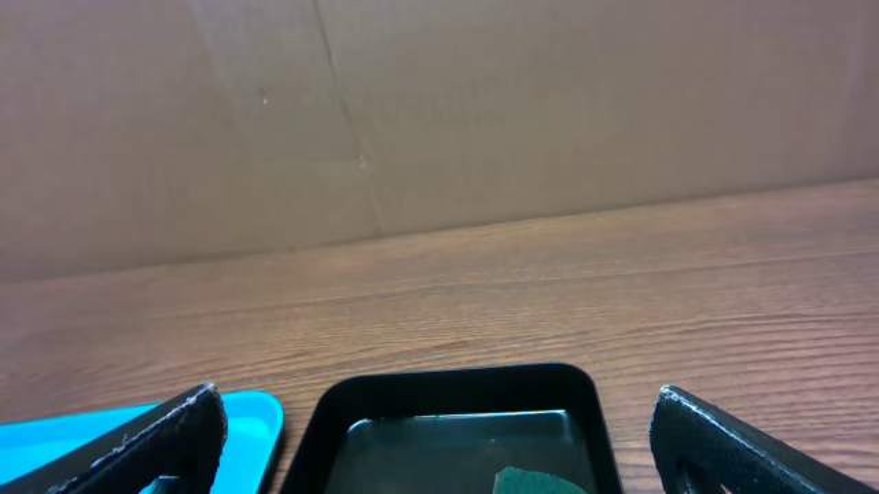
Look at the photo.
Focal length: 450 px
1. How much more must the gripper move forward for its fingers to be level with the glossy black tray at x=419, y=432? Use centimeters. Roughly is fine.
17 cm.
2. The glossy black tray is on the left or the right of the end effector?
Left.
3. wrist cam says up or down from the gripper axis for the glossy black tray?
Down.
